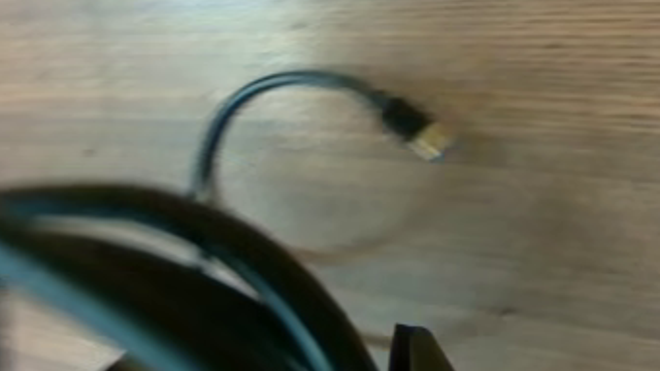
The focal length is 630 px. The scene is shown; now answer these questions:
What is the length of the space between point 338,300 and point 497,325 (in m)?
0.07

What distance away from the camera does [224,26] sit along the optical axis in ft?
0.94

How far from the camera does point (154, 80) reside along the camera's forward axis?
31.1 centimetres

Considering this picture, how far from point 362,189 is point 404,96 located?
0.154 feet

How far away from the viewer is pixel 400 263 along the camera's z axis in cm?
28.3

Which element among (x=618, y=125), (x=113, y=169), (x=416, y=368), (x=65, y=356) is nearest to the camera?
(x=416, y=368)

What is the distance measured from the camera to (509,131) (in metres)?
0.25

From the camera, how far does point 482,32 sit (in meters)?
0.24

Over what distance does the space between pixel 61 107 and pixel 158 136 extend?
6.3 cm

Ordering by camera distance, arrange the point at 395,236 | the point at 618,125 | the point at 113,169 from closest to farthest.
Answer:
the point at 618,125
the point at 395,236
the point at 113,169

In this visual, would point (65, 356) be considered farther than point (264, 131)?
Yes

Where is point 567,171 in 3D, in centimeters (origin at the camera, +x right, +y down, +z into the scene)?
(9.3, -0.5, 24.1)

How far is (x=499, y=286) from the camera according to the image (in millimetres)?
266

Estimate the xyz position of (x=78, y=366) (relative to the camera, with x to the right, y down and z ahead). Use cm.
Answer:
(-14.6, 10.4, 39.1)

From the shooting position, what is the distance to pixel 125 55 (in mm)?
314

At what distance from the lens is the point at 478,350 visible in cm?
27.9

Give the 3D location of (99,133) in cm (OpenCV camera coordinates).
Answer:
(-11.8, -2.8, 33.4)

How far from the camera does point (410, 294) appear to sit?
285 mm

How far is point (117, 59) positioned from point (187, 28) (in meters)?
0.05

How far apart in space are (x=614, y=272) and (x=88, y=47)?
10.56 inches

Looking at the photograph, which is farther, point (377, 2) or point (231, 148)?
point (231, 148)

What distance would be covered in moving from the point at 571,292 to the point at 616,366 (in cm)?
3.5
